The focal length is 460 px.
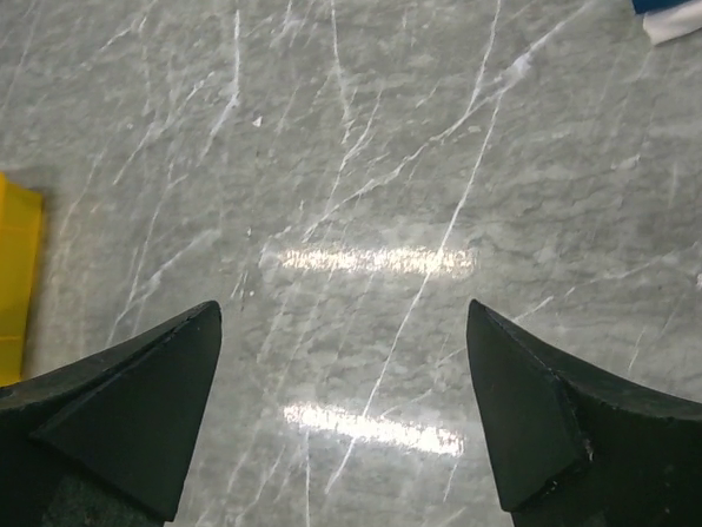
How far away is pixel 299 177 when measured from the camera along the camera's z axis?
40.4 centimetres

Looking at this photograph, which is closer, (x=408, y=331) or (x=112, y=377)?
(x=112, y=377)

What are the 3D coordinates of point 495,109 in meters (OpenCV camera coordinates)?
(0.106, -0.113, 0.336)

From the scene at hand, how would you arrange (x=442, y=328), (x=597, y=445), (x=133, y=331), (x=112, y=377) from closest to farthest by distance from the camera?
(x=597, y=445) < (x=112, y=377) < (x=442, y=328) < (x=133, y=331)

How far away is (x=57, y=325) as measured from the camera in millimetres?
528

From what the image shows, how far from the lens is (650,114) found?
291mm

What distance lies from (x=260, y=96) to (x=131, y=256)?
0.215 meters

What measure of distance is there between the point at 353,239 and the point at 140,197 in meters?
0.257

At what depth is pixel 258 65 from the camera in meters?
0.439

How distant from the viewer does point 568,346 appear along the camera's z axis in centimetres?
29.8

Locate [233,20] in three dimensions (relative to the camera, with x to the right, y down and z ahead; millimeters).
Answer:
(-118, -244, 460)

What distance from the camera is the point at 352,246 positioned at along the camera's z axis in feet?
1.228

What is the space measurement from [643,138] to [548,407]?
278 millimetres

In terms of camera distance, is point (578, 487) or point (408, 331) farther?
point (408, 331)

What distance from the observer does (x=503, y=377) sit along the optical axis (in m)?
0.112

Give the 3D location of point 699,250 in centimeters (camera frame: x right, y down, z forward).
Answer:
(21.0, -0.8, 27.3)

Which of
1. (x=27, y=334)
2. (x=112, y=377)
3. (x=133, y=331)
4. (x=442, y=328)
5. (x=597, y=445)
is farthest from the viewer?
(x=27, y=334)

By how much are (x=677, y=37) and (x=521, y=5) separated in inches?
4.18

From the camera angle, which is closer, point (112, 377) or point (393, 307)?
point (112, 377)

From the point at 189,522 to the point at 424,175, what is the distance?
1.203 ft

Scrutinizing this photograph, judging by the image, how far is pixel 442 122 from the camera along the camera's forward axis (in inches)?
13.88

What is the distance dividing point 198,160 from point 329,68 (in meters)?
0.159

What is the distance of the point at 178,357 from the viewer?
0.118 meters
